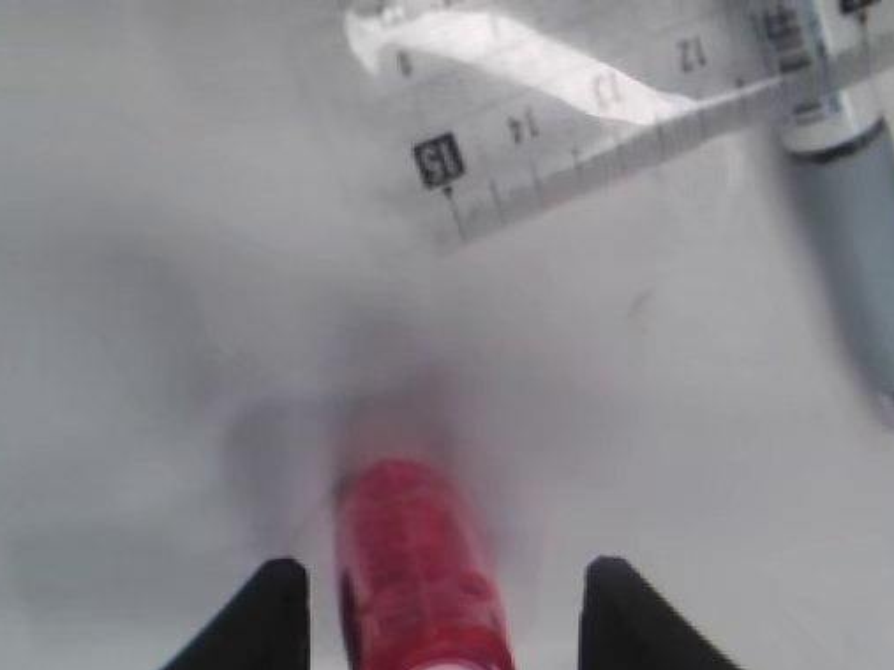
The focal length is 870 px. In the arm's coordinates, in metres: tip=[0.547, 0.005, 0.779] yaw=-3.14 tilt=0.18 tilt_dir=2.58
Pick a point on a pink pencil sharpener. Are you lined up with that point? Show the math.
Pink pencil sharpener: pixel (420, 616)
Where the gripper would land: (447, 623)
Error right in the image ≈ -0.007 m
Error up in the image ≈ 0.016 m
Image right, in the arm's axes = (cos(yaw), sin(yaw)) = (cos(-3.14), sin(-3.14)) = (-1.000, -0.002)
Image up, in the arm's axes = (-sin(yaw), cos(yaw)) = (0.002, -1.000)
Move = error right * image right + error up * image up = -0.007 * (-1.000, -0.002) + 0.016 * (0.002, -1.000) = (0.007, -0.016) m
Target = tip + move = (0.547, 0.005) + (0.007, -0.016) = (0.554, -0.011) m
Distance to move = sqrt(0.007^2 + (-0.016)^2) = 0.017 m
Lined up (within 0.02 m)? 0.017 < 0.02, so yes
